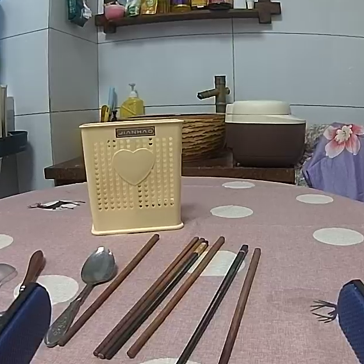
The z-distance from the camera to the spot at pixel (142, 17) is 1313 mm.
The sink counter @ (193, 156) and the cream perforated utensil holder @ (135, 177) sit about 623 mm from each other.
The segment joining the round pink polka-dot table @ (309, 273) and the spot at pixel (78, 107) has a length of 1185 mm.
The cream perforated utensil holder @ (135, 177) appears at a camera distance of 480 mm.
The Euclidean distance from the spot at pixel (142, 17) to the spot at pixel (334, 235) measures 1188 mm.
